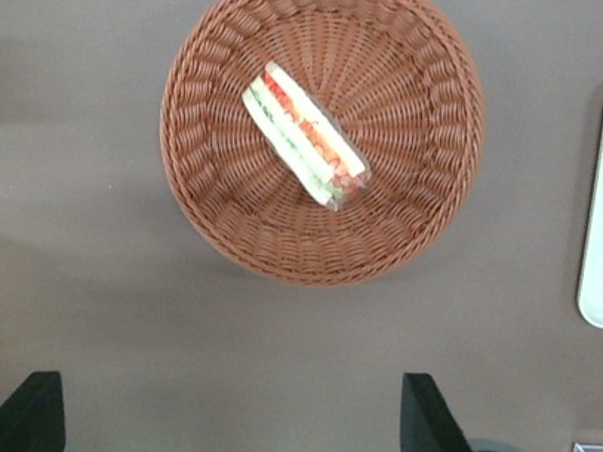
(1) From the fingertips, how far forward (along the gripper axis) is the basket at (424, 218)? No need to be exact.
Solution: about 15 inches
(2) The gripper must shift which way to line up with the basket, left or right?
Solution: right
